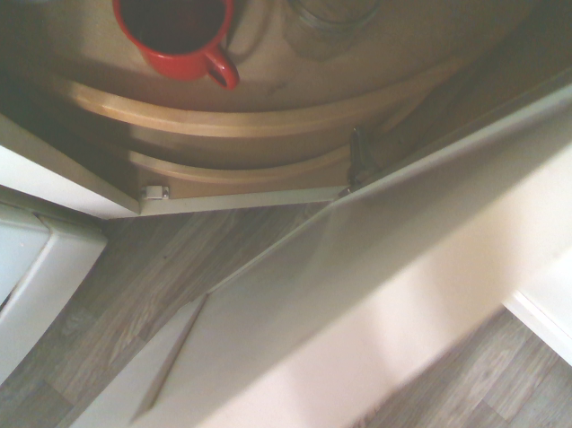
Distance of the red mug located at (183, 35) from the lens? Reply in plain English. -> Roughly 49.5 cm.
What's the z-distance of pixel (141, 220) from the camera? Reply in plain English. -> Pixel (141, 220) sits about 89.4 cm away.
Need the closer of pixel (451, 378) and pixel (164, 142) to the camera. Reply in plain English. -> I'd say pixel (164, 142).
